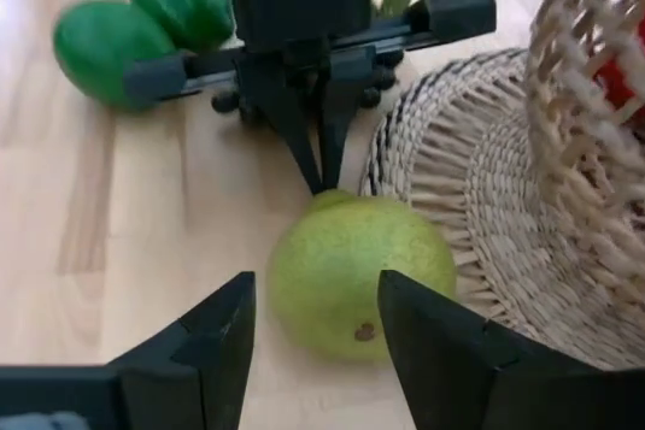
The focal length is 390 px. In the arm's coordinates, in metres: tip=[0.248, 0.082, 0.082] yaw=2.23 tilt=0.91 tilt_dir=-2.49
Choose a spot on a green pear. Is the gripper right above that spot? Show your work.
Green pear: pixel (358, 235)
Spot straight below the gripper: (301, 345)
Gap right in the image ≈ 0.023 m
Gap up in the image ≈ 0.038 m
Image right, in the arm's axes = (cos(yaw), sin(yaw)) = (cos(2.23), sin(2.23)) = (-0.612, 0.790)
Image up, in the arm's axes = (-sin(yaw), cos(yaw)) = (-0.790, -0.612)
Move = gap right · image right + gap up · image up = 0.023 · (-0.612, 0.790) + 0.038 · (-0.790, -0.612) = (-0.044, -0.005) m
Target = tip + move = (0.248, 0.082) + (-0.044, -0.005) = (0.204, 0.077) m
Length of the move = √((-0.044)² + (-0.005)²) = 0.044 m
Lined up (within 0.02 m)? 0.044 ≥ 0.02, so no
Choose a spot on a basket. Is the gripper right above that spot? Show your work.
Basket: pixel (597, 151)
Spot straight below the gripper: (301, 345)
Gap right in the image ≈ 0.113 m
Gap up in the image ≈ 0.059 m
Image right, in the arm's axes = (cos(yaw), sin(yaw)) = (cos(2.23), sin(2.23)) = (-0.612, 0.790)
Image up, in the arm's axes = (-sin(yaw), cos(yaw)) = (-0.790, -0.612)
Move = gap right · image right + gap up · image up = 0.113 · (-0.612, 0.790) + 0.059 · (-0.790, -0.612) = (-0.116, 0.053) m
Target = tip + move = (0.248, 0.082) + (-0.116, 0.053) = (0.132, 0.135) m
Length of the move = √((-0.116)² + 0.053²) = 0.128 m
Lined up (within 0.02 m)? 0.128 ≥ 0.02, so no
